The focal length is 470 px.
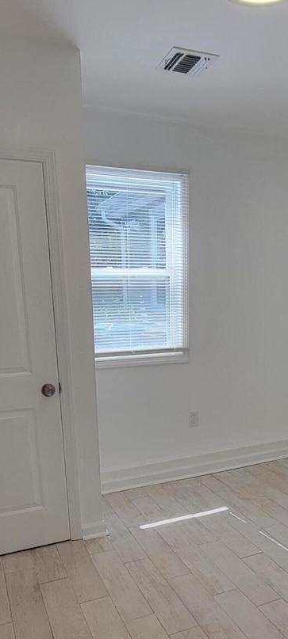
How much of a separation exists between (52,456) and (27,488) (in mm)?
215

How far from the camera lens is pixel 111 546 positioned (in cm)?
248

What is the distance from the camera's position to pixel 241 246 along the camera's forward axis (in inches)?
148

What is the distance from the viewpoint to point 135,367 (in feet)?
11.1

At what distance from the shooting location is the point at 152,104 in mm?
3237

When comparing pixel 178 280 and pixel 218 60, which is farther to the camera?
pixel 178 280

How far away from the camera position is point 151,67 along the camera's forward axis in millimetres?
2723

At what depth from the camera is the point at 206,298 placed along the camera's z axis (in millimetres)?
3616

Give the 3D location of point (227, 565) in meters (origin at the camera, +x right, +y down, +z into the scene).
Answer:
(0.43, 1.29, 2.24)

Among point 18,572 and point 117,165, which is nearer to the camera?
point 18,572

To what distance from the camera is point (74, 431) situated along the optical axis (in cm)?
252

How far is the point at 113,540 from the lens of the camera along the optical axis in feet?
8.38

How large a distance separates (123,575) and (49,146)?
7.00 ft

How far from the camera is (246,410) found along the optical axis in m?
3.83

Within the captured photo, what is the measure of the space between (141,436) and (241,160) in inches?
86.0

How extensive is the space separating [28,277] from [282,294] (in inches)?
90.2

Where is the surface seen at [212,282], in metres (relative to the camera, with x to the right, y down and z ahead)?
(0.52, -0.25, 3.63)

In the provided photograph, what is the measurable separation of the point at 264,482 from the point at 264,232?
6.41ft

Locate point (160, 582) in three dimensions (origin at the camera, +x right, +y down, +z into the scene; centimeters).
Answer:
(8, 130, 212)

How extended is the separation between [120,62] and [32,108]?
553 mm

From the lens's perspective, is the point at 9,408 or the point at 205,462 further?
the point at 205,462
